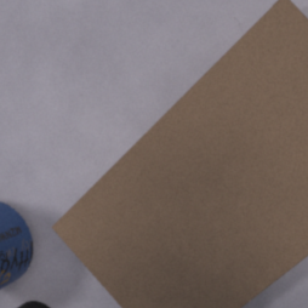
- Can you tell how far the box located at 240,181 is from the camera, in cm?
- 23.4 centimetres
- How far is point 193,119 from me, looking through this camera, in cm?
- 24.1 centimetres
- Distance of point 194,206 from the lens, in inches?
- 9.6 inches
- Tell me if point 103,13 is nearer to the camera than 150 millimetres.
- No
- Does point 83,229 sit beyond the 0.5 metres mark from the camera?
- No
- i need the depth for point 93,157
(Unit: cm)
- 30.7 centimetres
